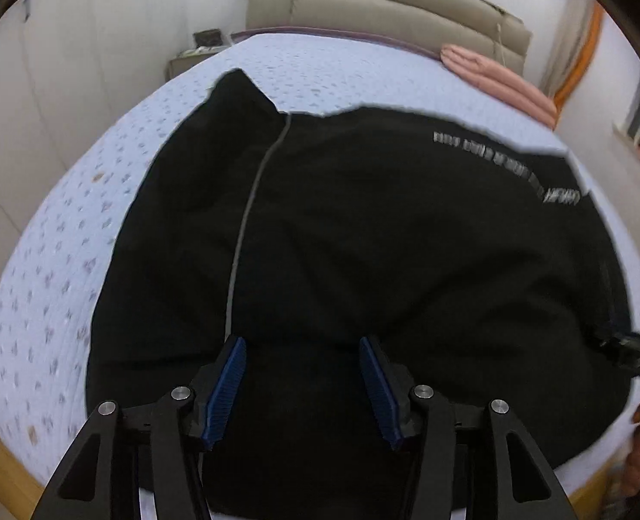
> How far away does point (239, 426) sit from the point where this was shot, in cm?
About 9.4 centimeters.
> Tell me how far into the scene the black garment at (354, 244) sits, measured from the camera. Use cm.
About 12.8 centimeters.
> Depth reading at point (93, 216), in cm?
About 22.0 centimeters.
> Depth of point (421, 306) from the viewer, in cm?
About 11.5 centimeters.
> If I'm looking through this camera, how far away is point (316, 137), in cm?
About 17.6 centimeters.
